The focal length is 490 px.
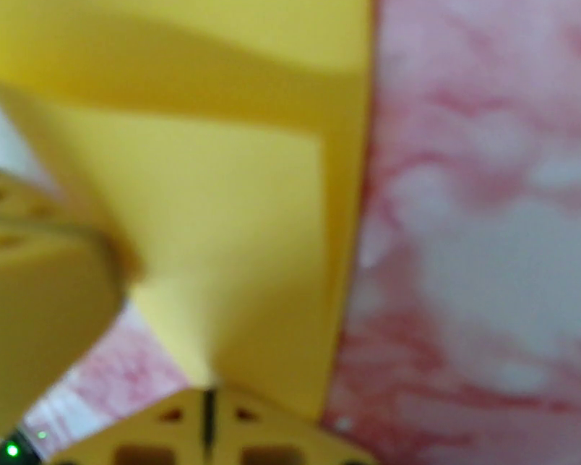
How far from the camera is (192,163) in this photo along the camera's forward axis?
0.07 metres

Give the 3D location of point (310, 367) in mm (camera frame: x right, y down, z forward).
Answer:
(4, 22, 76)

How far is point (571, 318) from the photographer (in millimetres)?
46

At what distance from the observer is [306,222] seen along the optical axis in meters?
0.07

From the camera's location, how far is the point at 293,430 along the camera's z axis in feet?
0.25

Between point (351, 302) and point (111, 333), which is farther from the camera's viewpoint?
point (111, 333)

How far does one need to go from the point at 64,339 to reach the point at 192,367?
35 mm

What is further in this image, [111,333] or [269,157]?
[111,333]

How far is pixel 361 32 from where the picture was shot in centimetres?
5.1

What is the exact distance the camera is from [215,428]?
0.08 metres

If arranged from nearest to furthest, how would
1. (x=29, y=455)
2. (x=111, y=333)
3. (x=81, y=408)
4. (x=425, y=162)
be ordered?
(x=425, y=162)
(x=111, y=333)
(x=81, y=408)
(x=29, y=455)

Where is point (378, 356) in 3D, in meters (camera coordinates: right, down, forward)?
(0.013, 0.018, 0.067)

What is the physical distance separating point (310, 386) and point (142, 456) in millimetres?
31

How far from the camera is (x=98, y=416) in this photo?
165 mm

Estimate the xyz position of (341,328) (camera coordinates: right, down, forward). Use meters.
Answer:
(0.008, 0.014, 0.070)

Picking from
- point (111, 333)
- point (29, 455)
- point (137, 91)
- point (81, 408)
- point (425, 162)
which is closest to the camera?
point (425, 162)

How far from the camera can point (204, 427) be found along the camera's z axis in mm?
77

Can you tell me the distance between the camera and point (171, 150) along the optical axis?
0.249 ft

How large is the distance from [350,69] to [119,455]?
0.220 feet

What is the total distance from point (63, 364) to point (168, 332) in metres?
0.03

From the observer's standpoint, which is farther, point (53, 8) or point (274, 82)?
point (53, 8)
